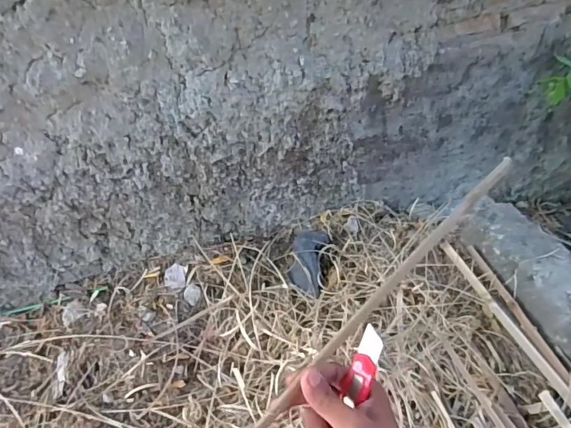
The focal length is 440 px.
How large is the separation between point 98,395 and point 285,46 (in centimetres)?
86.5

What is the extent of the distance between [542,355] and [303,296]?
54.0 cm

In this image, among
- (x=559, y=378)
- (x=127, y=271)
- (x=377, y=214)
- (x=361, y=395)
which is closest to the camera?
(x=361, y=395)

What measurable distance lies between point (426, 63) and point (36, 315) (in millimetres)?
1172

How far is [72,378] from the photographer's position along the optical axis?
994mm

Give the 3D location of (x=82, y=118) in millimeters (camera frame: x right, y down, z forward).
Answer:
(-420, -199, 936)

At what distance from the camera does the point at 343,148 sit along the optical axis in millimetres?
1178

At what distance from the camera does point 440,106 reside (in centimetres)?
120.3

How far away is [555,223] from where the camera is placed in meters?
1.451

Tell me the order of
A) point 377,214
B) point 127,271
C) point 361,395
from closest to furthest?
point 361,395, point 127,271, point 377,214

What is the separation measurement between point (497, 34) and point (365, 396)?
1.150 meters

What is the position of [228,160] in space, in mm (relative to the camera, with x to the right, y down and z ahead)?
(-136, -130, 1069)

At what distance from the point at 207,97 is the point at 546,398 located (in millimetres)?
933

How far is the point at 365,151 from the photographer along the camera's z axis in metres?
1.213

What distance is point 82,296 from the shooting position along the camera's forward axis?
1.114 m

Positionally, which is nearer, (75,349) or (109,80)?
(109,80)

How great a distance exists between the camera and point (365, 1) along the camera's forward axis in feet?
3.192

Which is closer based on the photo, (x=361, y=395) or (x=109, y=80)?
(x=361, y=395)

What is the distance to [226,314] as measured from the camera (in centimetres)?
106.6

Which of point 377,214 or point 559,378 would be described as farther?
point 377,214

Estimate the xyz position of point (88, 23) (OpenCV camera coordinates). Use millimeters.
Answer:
(-369, -360, 849)

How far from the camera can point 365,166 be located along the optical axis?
124.1 centimetres

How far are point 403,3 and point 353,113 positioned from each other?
0.279 metres
